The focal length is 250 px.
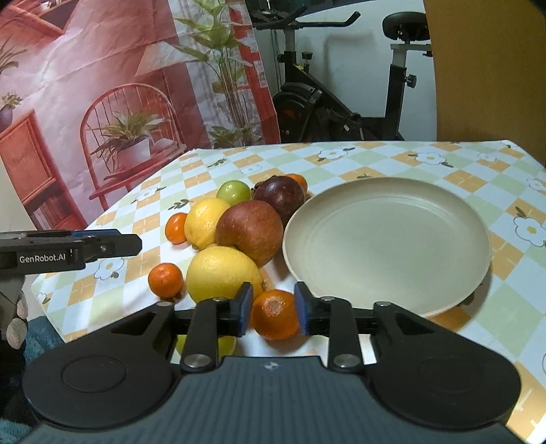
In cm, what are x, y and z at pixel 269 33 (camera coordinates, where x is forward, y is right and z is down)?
(133.5, -1.7, -126.1)

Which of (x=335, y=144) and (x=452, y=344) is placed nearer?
(x=452, y=344)

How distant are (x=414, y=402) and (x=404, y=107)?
133.9 cm

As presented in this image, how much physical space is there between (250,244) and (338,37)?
1397 millimetres

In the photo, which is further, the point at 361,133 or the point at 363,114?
the point at 363,114

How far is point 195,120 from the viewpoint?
1.009m

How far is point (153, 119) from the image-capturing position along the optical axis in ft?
2.910

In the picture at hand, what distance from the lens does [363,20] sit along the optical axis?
2.971 ft

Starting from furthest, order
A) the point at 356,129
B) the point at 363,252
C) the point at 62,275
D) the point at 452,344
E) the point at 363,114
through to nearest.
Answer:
the point at 363,114
the point at 356,129
the point at 62,275
the point at 363,252
the point at 452,344

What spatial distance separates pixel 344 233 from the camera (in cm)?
25.6

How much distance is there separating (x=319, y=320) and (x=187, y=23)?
1202 millimetres

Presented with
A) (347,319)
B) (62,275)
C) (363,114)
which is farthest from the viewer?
(363,114)

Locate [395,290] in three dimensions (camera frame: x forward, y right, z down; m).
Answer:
(0.185, 0.100, 0.053)

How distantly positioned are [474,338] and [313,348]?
0.124 meters

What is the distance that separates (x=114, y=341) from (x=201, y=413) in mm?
36

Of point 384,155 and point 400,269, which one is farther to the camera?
point 384,155

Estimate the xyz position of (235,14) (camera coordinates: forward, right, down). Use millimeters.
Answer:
(893, -170, -1000)

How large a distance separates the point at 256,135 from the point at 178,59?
540mm

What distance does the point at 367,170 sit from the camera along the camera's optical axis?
370mm

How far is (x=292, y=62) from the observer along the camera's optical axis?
109.0cm

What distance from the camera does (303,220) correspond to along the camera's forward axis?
10.53 inches

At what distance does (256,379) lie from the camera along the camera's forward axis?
0.165ft

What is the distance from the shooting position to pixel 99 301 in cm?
25.8
